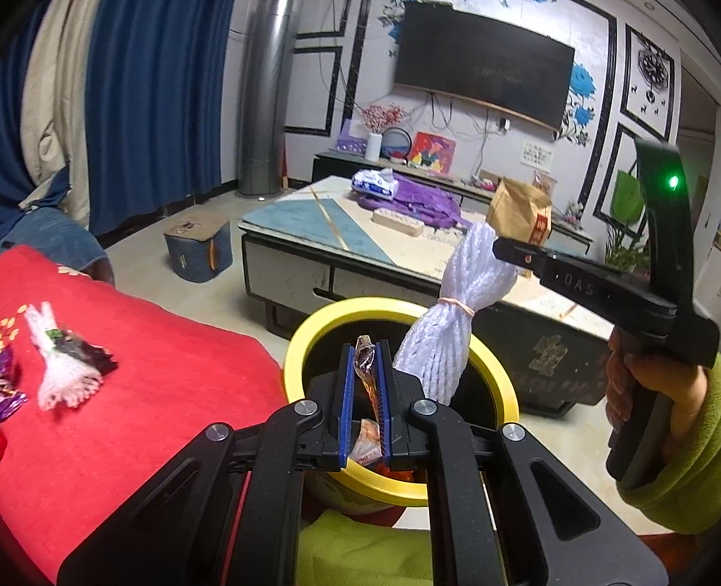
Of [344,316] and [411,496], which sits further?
[344,316]

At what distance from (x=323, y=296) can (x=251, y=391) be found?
614 millimetres

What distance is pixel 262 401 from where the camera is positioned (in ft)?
0.630

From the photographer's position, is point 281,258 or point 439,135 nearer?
point 281,258

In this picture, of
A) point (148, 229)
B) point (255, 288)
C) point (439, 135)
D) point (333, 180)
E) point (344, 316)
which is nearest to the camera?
point (344, 316)

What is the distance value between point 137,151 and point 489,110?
2.335 metres

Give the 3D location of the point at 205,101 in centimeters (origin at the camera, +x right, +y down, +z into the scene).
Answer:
(-108.8, -133.0, 143.1)

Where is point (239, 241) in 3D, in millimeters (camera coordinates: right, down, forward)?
(-696, -294, 1512)

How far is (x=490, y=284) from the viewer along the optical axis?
0.662ft

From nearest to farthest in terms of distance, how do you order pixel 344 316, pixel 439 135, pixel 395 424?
pixel 395 424
pixel 344 316
pixel 439 135

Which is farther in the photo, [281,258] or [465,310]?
[281,258]

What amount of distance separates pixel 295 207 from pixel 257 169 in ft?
4.769

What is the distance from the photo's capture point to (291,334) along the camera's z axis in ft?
3.202

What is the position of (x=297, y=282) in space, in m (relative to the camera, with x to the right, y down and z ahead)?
(-0.180, -0.029, 0.807)

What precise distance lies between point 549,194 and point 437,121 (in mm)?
971

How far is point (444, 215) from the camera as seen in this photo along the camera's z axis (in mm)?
924

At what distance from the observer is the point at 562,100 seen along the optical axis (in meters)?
1.218

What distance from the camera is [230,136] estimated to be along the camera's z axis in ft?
6.229

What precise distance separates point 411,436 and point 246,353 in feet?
0.644

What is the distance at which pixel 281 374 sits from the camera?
0.248 metres

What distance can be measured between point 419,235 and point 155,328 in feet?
2.459

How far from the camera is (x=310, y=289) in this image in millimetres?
803

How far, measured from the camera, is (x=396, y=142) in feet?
6.129
